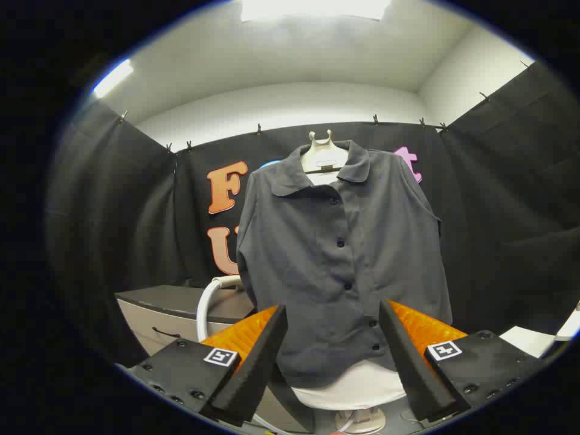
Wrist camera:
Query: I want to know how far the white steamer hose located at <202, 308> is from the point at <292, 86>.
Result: 201.4 cm.
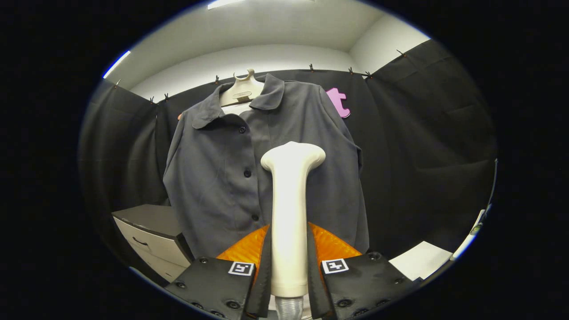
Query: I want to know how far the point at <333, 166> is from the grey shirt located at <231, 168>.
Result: 19.4 cm.
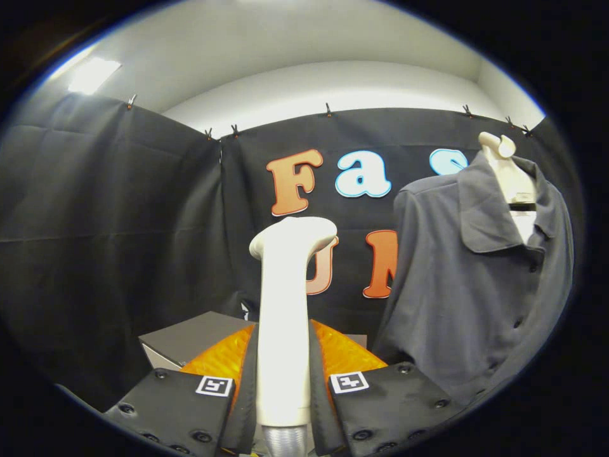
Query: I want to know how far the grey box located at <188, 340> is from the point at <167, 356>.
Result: 10.4 cm.
